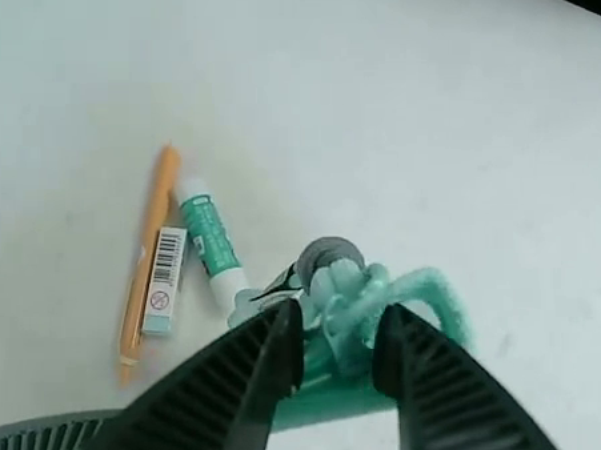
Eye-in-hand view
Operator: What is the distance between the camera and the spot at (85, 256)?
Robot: about 35.0 cm
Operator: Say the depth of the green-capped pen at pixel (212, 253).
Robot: about 33.7 cm
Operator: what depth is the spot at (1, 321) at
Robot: about 33.9 cm
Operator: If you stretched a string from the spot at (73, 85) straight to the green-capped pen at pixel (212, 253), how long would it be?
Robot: about 14.5 cm
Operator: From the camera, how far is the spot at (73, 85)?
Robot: about 38.1 cm
